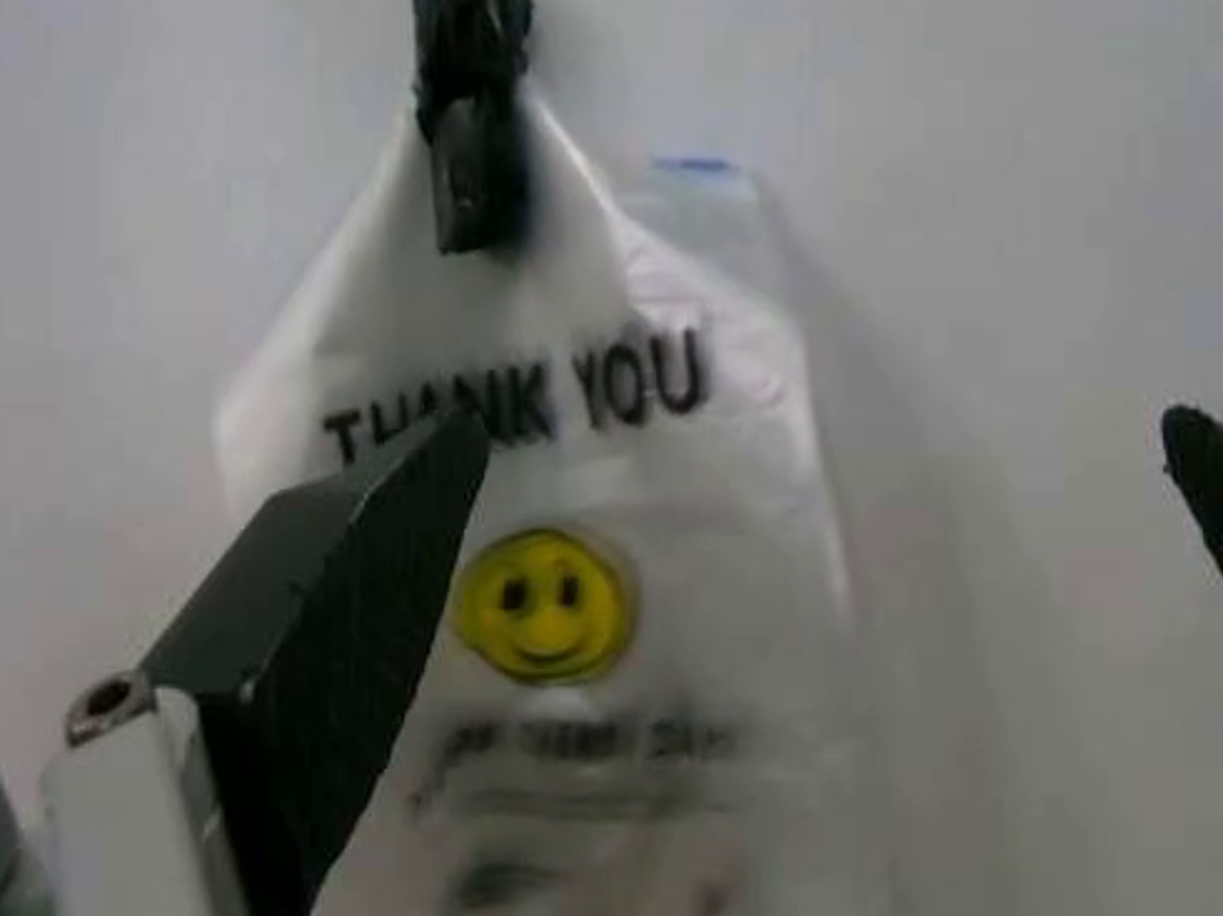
### I need the width of the yellow smiley.
a: 4 centimetres b: 20 centimetres c: 9 centimetres d: 43 centimetres
c

